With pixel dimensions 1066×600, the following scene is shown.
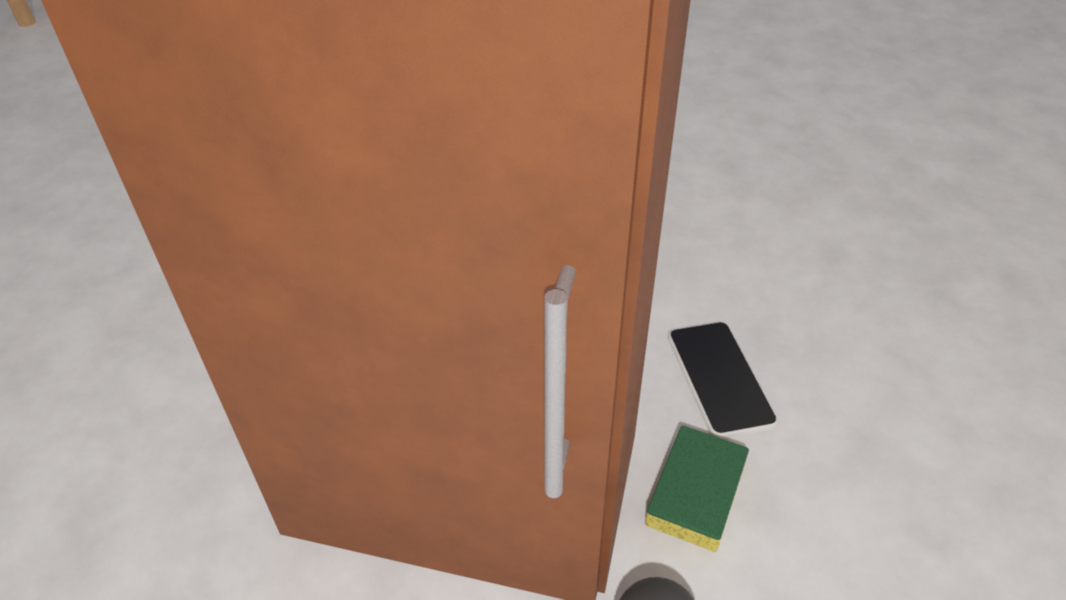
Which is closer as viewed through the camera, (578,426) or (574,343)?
(574,343)

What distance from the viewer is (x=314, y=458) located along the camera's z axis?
617 millimetres

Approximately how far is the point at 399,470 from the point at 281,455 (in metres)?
0.098

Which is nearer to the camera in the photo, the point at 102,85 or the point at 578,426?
the point at 102,85

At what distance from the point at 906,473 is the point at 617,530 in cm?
28.0

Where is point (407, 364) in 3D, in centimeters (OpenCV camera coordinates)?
(-7.8, 4.0, 50.8)

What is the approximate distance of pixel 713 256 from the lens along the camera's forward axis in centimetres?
98.5

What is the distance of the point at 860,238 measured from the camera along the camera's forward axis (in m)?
1.005

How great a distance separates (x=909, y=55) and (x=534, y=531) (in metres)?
1.096

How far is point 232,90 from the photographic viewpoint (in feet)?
1.286

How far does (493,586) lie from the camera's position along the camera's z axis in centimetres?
69.1

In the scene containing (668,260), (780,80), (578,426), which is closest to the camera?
(578,426)

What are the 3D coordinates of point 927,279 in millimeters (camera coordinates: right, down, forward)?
(458, -24, 953)

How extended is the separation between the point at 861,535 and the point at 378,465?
428 mm

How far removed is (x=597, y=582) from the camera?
65.4cm

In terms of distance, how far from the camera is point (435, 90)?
1.195 ft

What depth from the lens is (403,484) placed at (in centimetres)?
61.1

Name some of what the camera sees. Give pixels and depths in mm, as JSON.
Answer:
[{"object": "phone", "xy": [722, 381], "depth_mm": 837}]
